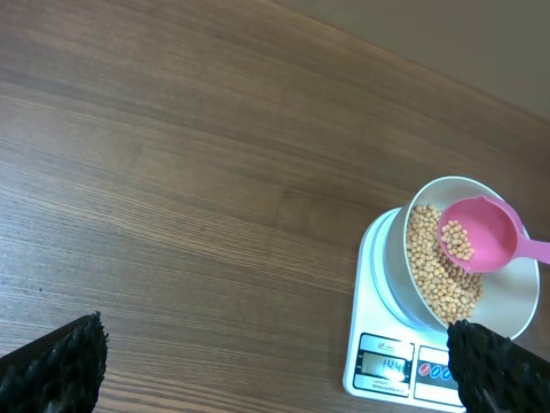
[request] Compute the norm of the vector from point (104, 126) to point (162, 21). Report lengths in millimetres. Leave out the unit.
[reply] 164
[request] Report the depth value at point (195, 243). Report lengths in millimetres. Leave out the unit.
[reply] 384
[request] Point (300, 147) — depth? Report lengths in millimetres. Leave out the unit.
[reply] 461
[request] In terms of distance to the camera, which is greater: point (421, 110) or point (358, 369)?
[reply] point (421, 110)
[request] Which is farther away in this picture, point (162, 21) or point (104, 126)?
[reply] point (162, 21)
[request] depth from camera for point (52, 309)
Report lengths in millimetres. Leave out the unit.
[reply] 328
